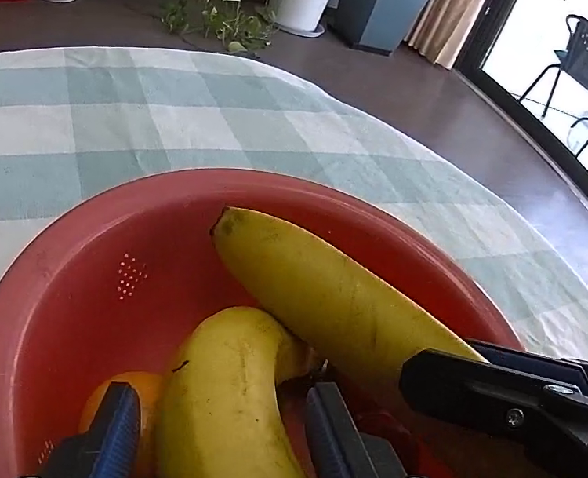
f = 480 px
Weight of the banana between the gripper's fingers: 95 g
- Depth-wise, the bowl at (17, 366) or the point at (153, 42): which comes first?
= bowl at (17, 366)
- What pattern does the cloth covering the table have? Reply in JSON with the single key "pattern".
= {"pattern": "checkered"}
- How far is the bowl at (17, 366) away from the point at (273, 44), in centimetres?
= 188
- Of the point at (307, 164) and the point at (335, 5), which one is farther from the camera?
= point at (335, 5)
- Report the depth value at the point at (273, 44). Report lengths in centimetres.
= 180
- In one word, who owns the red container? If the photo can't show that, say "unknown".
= Unknown
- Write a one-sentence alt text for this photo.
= A gripper reaches into a red bowl of fruit, including bananas, on a table with a checkered cloth.
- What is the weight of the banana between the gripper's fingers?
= 95 g
